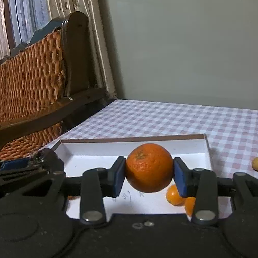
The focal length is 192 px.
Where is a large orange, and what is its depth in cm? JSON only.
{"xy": [149, 167], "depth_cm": 12.1}
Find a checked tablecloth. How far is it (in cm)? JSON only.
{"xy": [231, 126], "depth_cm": 44.8}
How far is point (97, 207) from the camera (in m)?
0.06
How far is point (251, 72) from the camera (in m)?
0.50
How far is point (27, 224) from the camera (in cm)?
4.4
